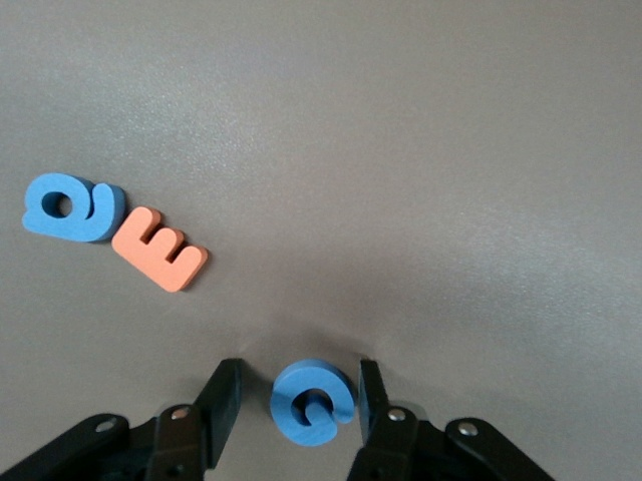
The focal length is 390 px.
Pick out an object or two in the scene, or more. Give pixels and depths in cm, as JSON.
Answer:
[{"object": "flat blue foam letter", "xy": [312, 402], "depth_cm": 15.2}]

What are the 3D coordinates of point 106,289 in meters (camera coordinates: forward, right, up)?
(0.153, -0.086, -0.018)

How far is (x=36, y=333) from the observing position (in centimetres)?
15.4

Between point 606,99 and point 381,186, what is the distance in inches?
3.69

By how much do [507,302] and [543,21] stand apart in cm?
10.9

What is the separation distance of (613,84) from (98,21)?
198mm

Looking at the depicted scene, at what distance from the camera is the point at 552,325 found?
156 millimetres

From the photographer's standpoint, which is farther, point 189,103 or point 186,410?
point 189,103

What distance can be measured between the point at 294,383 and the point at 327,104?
0.352 ft

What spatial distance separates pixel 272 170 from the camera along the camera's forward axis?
0.492 feet

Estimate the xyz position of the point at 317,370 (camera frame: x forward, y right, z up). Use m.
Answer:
(0.148, -0.003, -0.048)

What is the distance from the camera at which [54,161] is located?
149 millimetres

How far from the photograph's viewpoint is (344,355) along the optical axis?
0.16 m

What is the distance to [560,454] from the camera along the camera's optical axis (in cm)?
16.0

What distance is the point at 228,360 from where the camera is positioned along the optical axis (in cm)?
15.4

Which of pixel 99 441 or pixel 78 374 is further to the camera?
pixel 78 374

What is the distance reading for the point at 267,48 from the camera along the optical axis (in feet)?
0.48

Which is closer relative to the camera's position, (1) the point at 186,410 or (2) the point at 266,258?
(1) the point at 186,410
